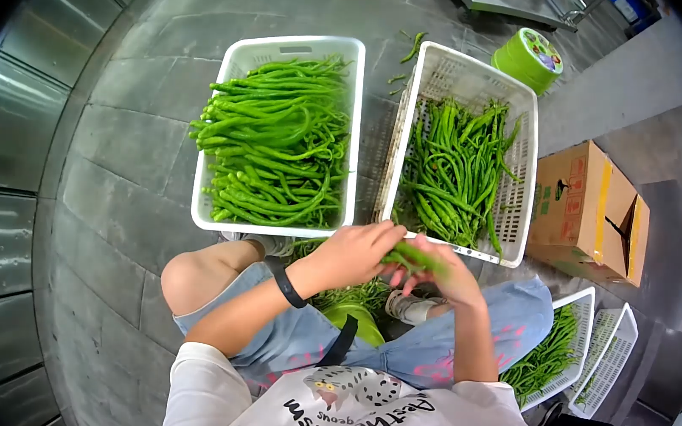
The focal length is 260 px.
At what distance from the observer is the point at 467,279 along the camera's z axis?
0.290 m

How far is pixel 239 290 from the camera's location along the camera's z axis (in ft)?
1.221

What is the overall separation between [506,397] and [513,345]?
18.1 cm

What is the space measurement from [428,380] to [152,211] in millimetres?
1070

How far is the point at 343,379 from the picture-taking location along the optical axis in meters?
0.317

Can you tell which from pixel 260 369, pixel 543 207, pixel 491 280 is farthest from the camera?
pixel 491 280

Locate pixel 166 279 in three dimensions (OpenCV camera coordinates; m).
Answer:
(-0.283, 0.102, 0.342)

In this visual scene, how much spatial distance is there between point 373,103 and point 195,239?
79.3 cm

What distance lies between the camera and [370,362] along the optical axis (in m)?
0.433

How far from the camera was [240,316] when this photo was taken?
0.322 metres

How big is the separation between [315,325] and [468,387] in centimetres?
30.8

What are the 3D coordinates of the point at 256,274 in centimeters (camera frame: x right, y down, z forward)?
(-15.2, 10.9, 44.0)

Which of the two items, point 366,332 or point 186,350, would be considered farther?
point 366,332

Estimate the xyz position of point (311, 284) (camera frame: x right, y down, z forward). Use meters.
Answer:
(-0.037, 0.090, 0.320)

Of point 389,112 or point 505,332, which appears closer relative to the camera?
point 505,332

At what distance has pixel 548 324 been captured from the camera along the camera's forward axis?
391mm

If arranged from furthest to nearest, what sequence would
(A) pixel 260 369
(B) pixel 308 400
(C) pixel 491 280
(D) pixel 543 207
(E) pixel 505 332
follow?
(C) pixel 491 280
(D) pixel 543 207
(E) pixel 505 332
(A) pixel 260 369
(B) pixel 308 400

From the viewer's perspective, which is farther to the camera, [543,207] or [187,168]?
[187,168]

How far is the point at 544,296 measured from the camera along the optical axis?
0.427m

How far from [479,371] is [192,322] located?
0.457m

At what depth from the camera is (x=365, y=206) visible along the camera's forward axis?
2.725 ft

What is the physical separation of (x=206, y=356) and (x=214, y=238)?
2.098 feet

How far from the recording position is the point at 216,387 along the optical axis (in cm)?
22.9
